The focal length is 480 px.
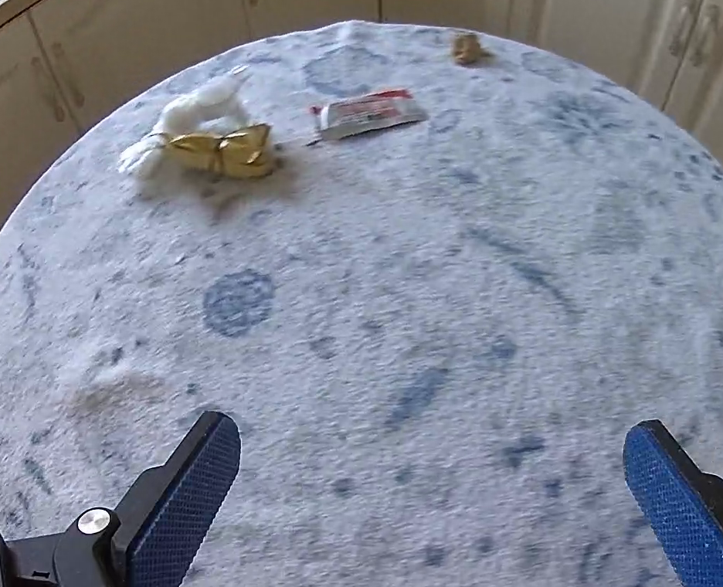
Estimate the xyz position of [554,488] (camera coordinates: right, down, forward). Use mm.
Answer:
(89, 93, 200)

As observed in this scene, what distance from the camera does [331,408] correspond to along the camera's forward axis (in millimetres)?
233

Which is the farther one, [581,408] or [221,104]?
[221,104]

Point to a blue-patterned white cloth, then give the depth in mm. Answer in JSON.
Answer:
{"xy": [397, 303], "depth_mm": 264}

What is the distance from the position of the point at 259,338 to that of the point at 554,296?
0.546ft

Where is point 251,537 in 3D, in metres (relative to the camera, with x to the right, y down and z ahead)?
(-0.052, 0.109, 0.192)

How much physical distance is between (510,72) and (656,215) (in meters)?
0.189

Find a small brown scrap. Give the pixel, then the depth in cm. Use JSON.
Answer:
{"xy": [468, 48], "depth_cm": 38.8}

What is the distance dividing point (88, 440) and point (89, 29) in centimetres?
80.6

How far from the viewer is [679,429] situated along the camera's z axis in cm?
20.4

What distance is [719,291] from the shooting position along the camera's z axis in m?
0.245

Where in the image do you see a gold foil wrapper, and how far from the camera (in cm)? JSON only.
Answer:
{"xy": [223, 148], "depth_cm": 31.2}

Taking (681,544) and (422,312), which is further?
(422,312)

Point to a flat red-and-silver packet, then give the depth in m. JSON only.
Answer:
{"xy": [370, 115], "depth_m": 0.350}

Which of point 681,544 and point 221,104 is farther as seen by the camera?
point 221,104

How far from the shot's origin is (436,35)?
425mm

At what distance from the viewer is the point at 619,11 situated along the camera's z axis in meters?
0.752

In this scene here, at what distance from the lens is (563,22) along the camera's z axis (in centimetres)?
86.9

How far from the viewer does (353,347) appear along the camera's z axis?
25.1 cm

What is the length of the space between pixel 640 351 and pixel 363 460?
0.161m

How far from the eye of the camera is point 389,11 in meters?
1.197

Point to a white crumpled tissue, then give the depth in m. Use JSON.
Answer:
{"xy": [196, 106], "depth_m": 0.326}
